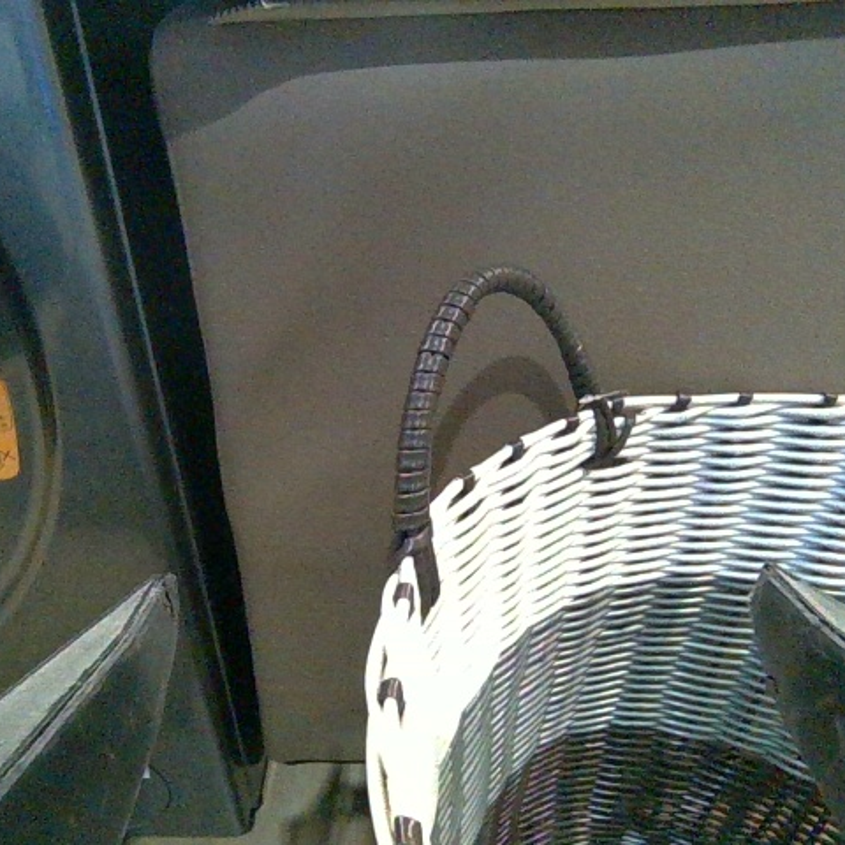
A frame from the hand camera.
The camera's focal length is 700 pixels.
1. In the direction the gripper is pointing, how far off is the white woven basket at 671,440?
[A] 64.7 centimetres
[B] 38.3 centimetres
[C] 22.7 centimetres
[C]
2. Is the white woven basket at 671,440 leftward or rightward of the gripper?
[A] right
[B] left
[A]
